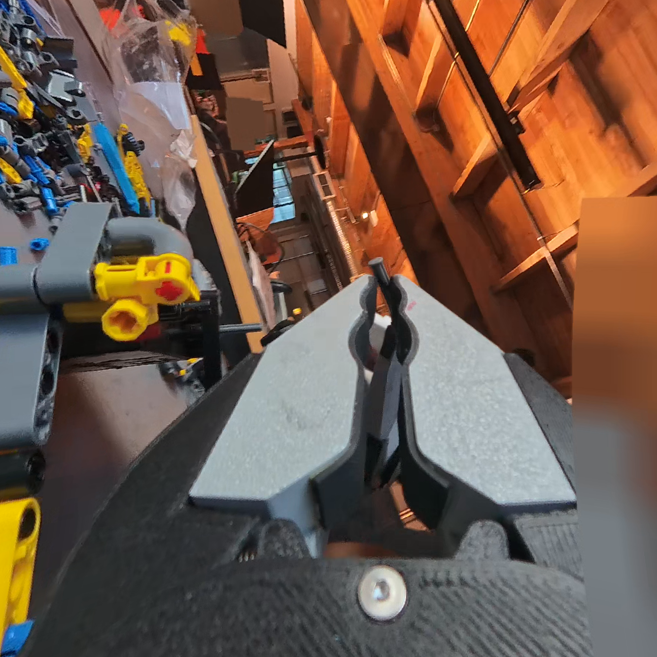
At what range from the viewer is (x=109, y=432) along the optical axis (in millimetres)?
239

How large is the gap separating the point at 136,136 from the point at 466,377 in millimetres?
580

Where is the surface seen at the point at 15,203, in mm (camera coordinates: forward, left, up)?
(217, 149, 61)

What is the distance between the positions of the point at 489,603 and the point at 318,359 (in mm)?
58

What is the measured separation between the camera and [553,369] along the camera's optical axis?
12.751 feet

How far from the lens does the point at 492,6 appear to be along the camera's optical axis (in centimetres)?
338.6

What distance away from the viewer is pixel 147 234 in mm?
92

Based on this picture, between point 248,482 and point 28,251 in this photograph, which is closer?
point 248,482

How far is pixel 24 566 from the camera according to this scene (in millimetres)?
74

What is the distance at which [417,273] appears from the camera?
14.663 ft

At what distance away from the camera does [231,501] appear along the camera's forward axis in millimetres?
68

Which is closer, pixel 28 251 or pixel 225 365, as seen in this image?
pixel 28 251

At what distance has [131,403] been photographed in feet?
0.920

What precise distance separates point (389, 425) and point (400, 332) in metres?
0.090

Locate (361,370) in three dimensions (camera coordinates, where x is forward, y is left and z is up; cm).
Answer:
(9.1, -0.8, -1.0)

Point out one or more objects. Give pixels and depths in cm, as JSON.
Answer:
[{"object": "thin black pin", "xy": [379, 269], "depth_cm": 13.6}, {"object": "yellow connector", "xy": [143, 291], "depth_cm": 8.4}]

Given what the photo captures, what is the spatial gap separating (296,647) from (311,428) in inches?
1.39

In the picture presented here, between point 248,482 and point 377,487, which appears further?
point 377,487
